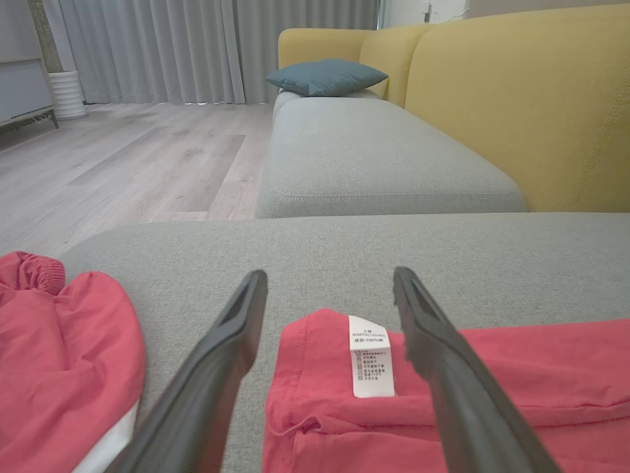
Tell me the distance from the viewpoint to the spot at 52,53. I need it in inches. About 103.2in.
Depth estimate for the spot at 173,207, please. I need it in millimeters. I'd say 1325mm.
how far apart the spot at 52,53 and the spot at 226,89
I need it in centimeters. I'd say 146.0cm.
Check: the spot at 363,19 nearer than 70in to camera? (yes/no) No
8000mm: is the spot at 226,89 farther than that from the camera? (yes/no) No
